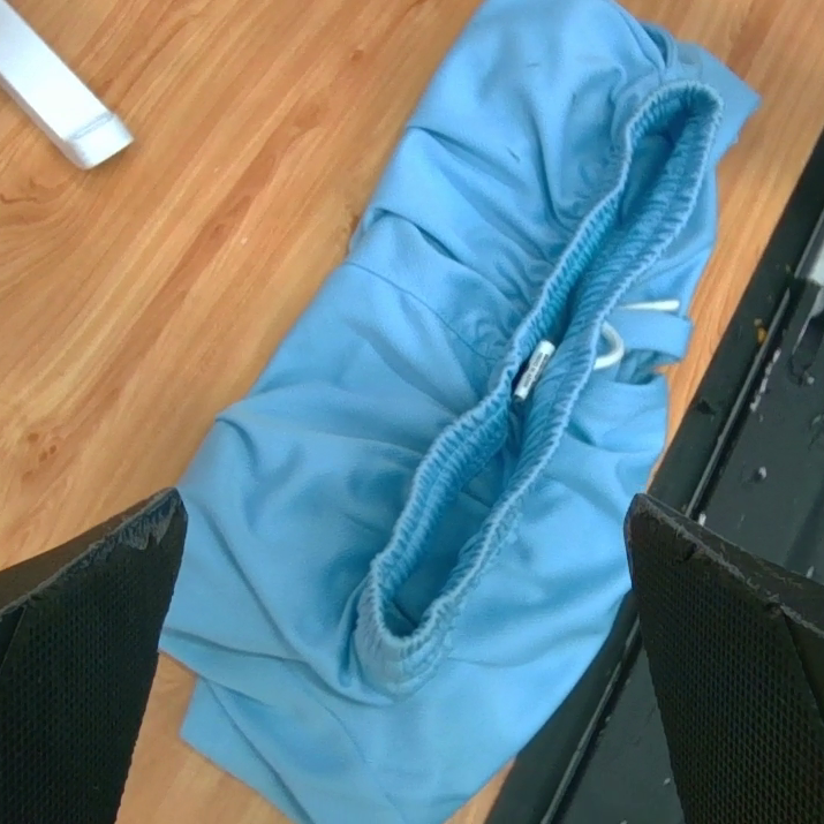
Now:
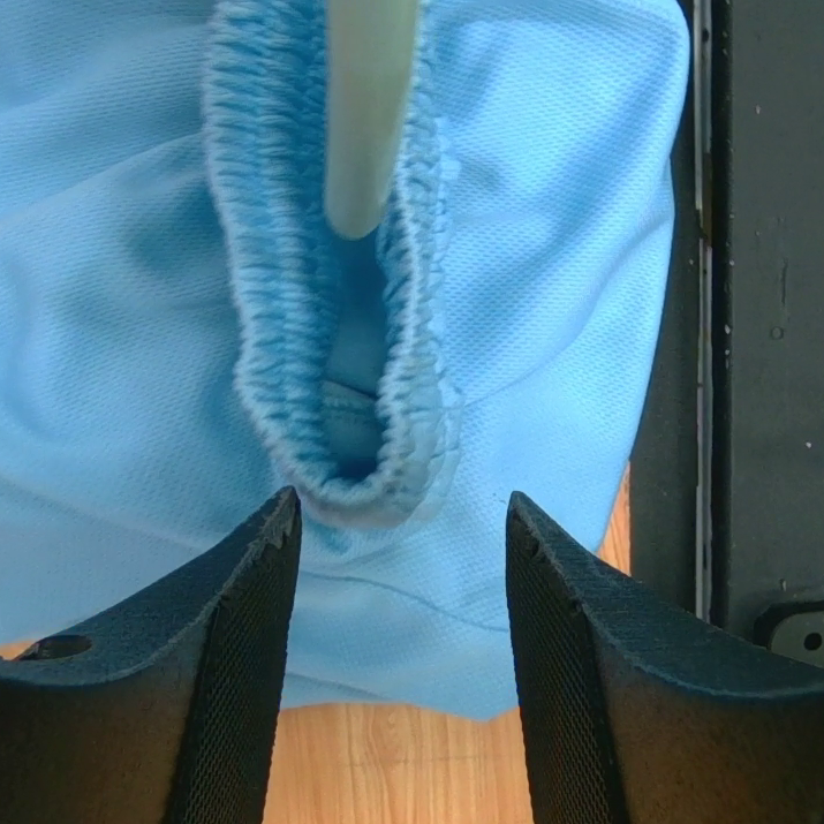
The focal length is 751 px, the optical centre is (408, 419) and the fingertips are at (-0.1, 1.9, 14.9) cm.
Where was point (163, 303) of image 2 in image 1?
[346, 511]
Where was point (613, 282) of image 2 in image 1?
[558, 650]
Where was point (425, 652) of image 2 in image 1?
[343, 781]
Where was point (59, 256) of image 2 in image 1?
[319, 461]
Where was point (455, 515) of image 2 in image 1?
[406, 715]
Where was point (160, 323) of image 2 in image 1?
[337, 519]
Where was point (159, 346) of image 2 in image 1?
[329, 528]
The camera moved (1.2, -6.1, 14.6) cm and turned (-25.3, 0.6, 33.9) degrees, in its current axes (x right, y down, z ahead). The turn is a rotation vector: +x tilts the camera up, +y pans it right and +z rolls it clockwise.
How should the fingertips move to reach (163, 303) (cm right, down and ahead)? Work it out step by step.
Same point in image 1: (346, 511)
Lens distortion: small
Corrected for the turn = (346, 511) rotated by (25.3, -0.6, -33.9) degrees = (301, 214)
Parallax in x = 301 − 163 = 138 px
Pixels from centre = 301 − 408 = -107 px
Depth = (focal length × move right − pixels from centre × move ahead) / parallax = (751 × 1.2 − (-107) × 14.6) / 138 = (901.2 − (-1562.2)) / 138 = 2463.4 / 138 = 17.9 cm
Right of the camera = (x − centre x) × depth / focal length = (163 − 408) × 17.9 / 751 = -5.8 cm
Down from the camera = (y − centre y) × depth / focal length = (303 − 419) × 17.9 / 751 = -2.8 cm
From the fingertips = (right, down, depth) − fingertips = (-5.8, -2.8, 17.9) − (-0.1, 1.9, 14.9) = (-5.7, -4.7, 3.0) cm
If I closed now, would that point be between the fingertips? no
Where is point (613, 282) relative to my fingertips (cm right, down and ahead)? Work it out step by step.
Same point in image 1: (558, 650)
Lens distortion: small
Corrected for the turn = (558, 650) rotated by (25.3, -0.6, -33.9) degrees = (555, 210)
Parallax in y = 210 − 282 = -72 px
Pixels from centre = 210 − 419 = -209 px
Depth = (focal length × move down − pixels from centre × move ahead) / parallax = (751 × (-6.1) − (-209) × 14.6) / (-72) = (-4581.1 − (-3051.4)) / (-72) = -1529.7 / (-72) = 21.2 cm
Right of the camera = (x − centre x) × depth / focal length = (613 − 408) × 21.2 / 751 = 5.8 cm
Down from the camera = (y − centre y) × depth / focal length = (282 − 419) × 21.2 / 751 = -3.9 cm
From the fingertips = (right, down, depth) − fingertips = (5.8, -3.9, 21.2) − (-0.1, 1.9, 14.9) = (5.9, -5.8, 6.3) cm
If I closed now, would that point be between the fingertips? no
